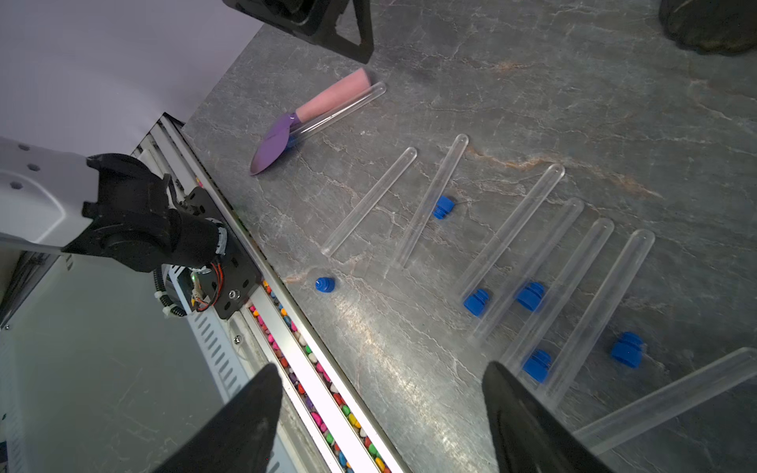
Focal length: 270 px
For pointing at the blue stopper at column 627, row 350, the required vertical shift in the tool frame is down.
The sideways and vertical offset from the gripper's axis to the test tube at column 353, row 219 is 3.3 cm to the left and 3.7 cm down.
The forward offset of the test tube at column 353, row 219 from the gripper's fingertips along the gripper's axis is 21.3 cm.
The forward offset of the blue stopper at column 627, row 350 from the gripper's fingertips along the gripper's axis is 7.4 cm.
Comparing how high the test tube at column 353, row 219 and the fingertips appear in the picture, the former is higher.
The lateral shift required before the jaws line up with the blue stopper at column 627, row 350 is 17.7 cm to the right.
